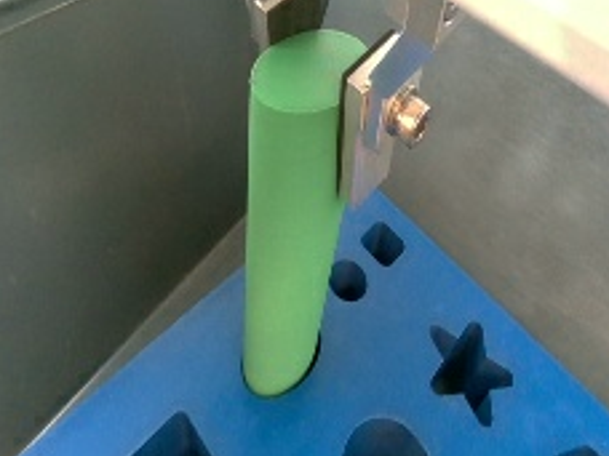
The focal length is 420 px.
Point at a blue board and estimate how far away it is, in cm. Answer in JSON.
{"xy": [410, 348], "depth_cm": 21.9}
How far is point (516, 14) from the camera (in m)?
0.064
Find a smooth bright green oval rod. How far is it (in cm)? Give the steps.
Position in the image: (295, 204)
Edge pixels: (250, 206), (337, 218)
Apparent span = √((337 − 250)² + (218 − 206)²) = 88 px
Physical span ≈ 3.0 cm
Distance from the camera = focal length × physical span / apparent span = 420 × 3.0 / 88 = 14.3 cm
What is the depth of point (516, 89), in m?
0.277
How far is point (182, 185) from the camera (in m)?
0.266
